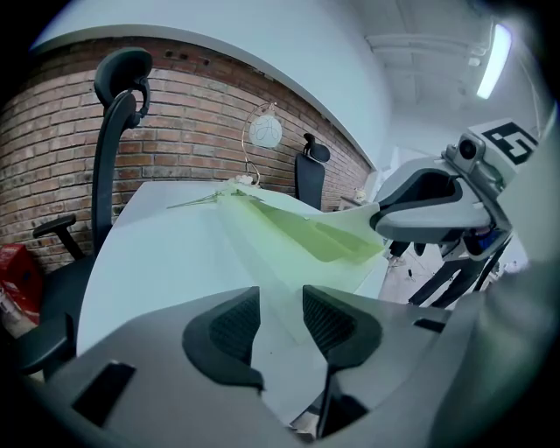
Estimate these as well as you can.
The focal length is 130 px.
Q1. Depth to the point at 186,149, please.
A. 29 cm
B. 91 cm
C. 51 cm
D. 16 cm
A1. C.

Q2. Which has more distance from the camera: the point at 234,208 or the point at 257,313?
A. the point at 257,313
B. the point at 234,208
A2. B.

Q3. Can you tell how much farther the camera is from the point at 170,215 than from the point at 269,304?
A. 27 cm
B. 13 cm
C. 6 cm
A3. B.

Q4. Distance of the point at 251,230 from the lens?
A. 6 cm
B. 17 cm
C. 11 cm
D. 8 cm
A4. B.

Q5. How far are the point at 170,215 and the point at 269,304 from each other?
A. 126 cm
B. 62 cm
C. 31 cm
D. 15 cm
A5. C.

Q6. distance camera the point at 178,143
A. 47 cm
B. 87 cm
C. 161 cm
A6. A.

